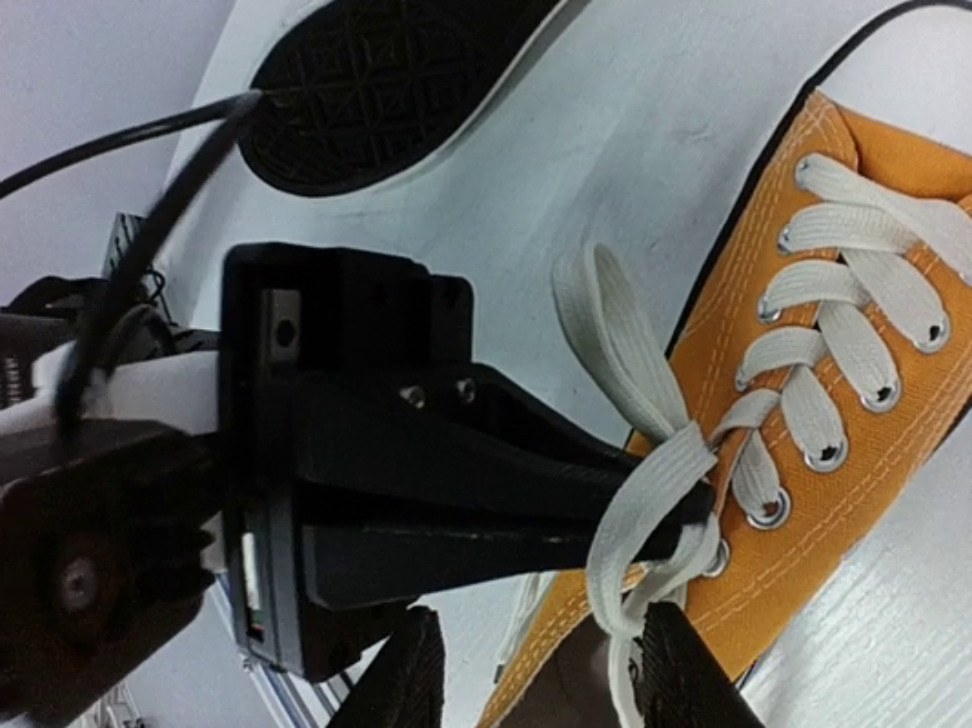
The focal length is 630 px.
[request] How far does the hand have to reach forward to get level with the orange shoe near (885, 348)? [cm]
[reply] ~3.7 centimeters
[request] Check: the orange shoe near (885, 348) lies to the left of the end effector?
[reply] Nope
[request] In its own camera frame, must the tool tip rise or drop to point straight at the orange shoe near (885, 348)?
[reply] Up
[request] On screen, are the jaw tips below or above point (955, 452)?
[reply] Below
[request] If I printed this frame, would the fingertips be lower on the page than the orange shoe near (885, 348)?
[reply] Yep
